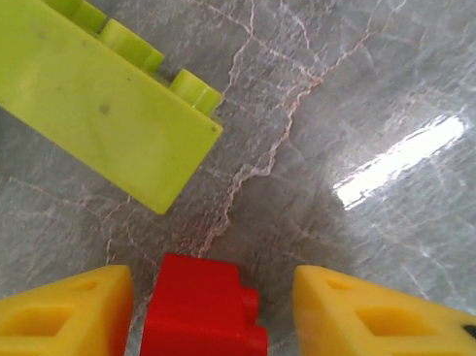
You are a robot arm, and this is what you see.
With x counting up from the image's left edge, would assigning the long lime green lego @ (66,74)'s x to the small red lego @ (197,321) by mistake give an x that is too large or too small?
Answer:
too small
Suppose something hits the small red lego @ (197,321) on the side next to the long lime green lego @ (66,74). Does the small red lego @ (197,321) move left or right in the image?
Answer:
right
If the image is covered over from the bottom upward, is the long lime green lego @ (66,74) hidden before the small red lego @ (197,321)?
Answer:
no
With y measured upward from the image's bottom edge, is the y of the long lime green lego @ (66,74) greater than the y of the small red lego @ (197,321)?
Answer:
yes
